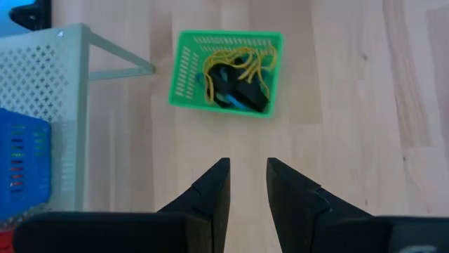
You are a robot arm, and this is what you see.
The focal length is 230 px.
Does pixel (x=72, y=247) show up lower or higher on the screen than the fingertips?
lower
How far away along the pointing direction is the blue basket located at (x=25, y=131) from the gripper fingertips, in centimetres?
12.0
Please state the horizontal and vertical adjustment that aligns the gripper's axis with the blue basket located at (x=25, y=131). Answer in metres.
0.219 left and 0.026 down
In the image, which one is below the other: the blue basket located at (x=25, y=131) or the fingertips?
the fingertips
